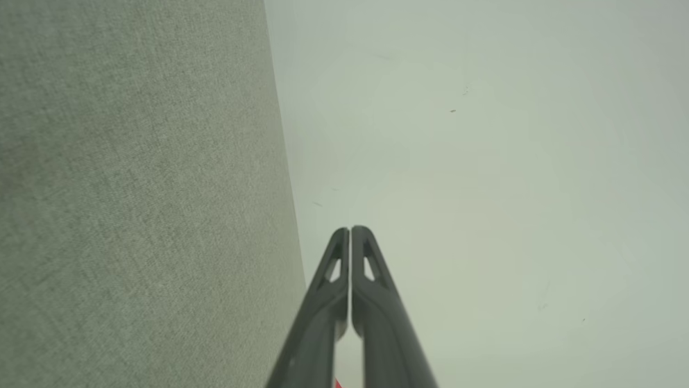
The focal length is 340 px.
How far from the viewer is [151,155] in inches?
6.86

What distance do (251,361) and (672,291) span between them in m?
0.874

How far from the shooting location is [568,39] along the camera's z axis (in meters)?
0.499

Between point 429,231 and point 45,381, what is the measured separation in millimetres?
628

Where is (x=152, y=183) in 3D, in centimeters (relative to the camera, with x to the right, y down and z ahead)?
(-10.0, -0.5, 17.5)

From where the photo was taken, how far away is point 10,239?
0.111 metres

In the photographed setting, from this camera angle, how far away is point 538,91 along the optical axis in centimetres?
53.8

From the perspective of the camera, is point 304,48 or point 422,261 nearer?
point 304,48

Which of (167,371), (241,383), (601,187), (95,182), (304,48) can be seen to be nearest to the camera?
(95,182)

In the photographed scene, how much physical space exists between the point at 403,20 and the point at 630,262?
0.642 m

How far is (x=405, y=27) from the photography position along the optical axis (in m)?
0.511

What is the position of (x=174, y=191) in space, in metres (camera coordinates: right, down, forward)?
(-0.097, -0.001, 0.192)

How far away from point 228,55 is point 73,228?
17.7 centimetres

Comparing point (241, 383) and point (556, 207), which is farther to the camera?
point (556, 207)

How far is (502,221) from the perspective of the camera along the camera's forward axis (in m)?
0.651

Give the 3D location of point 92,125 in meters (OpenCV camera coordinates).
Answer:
(-0.106, -0.029, 0.141)

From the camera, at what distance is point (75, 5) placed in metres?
0.133

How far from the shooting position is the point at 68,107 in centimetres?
13.0

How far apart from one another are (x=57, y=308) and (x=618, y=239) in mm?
817

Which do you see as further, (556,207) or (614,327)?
(614,327)

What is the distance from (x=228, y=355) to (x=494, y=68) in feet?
1.736

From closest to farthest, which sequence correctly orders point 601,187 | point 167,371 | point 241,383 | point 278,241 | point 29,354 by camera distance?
point 29,354, point 167,371, point 241,383, point 278,241, point 601,187

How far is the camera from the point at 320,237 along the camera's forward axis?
0.704 meters
